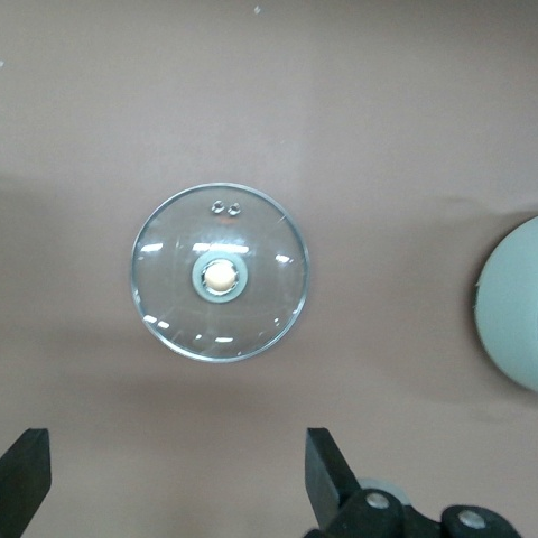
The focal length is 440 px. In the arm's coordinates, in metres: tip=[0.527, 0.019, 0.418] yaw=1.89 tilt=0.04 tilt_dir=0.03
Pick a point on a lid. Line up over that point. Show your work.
Lid: pixel (219, 275)
Where the gripper would land: (201, 285)
Gap right in the picture ≈ 0.021 m
Gap up in the picture ≈ 0.014 m
Picture right, in the arm's axes = (cos(yaw), sin(yaw)) = (cos(1.89), sin(1.89)) = (-0.314, 0.949)
Picture up, in the arm's axes = (-sin(yaw), cos(yaw)) = (-0.949, -0.314)
Move = gap right * picture right + gap up * picture up = 0.021 * (-0.314, 0.949) + 0.014 * (-0.949, -0.314) = (-0.020, 0.016) m
New position = tip + move = (0.527, 0.019) + (-0.020, 0.016) = (0.507, 0.035) m
Length of the move = sqrt((-0.020)^2 + 0.016^2) = 0.026 m
Lined up before moving (within 0.02 m)? 0.026 >= 0.02, so no
